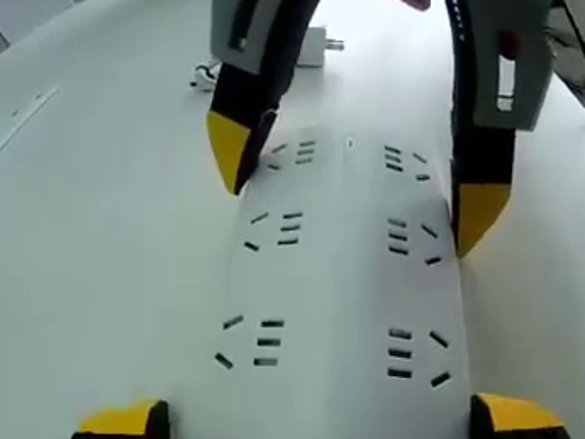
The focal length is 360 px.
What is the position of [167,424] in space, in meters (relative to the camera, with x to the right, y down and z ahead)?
(-0.039, 0.062, 0.091)

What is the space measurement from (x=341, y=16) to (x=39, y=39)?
2.306 feet

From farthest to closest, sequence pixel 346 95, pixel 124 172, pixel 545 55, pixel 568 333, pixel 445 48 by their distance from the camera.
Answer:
pixel 445 48
pixel 346 95
pixel 124 172
pixel 568 333
pixel 545 55

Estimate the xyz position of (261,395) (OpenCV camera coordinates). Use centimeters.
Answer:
(-0.9, 5.0, 9.3)

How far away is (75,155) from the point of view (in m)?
0.235

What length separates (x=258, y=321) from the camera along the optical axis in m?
0.110

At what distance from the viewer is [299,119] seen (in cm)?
23.6

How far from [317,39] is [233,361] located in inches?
9.93

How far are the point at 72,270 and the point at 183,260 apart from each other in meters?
0.067

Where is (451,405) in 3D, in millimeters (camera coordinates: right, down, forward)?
(47, 56, 89)

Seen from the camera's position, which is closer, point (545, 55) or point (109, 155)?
point (545, 55)

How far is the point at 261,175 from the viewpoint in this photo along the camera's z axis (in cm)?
16.2

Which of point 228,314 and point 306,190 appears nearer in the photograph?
point 228,314

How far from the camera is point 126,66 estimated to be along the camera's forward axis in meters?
0.343

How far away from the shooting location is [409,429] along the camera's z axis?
83mm

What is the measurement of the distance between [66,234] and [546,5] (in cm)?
24.6

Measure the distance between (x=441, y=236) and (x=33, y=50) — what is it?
821mm

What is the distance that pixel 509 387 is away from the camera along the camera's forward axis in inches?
4.37

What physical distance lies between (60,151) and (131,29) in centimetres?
33.0

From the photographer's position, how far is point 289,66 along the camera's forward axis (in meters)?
0.133

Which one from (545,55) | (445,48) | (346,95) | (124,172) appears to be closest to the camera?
(545,55)

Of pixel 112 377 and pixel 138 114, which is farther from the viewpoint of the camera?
pixel 138 114

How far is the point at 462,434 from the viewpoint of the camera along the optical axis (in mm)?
83
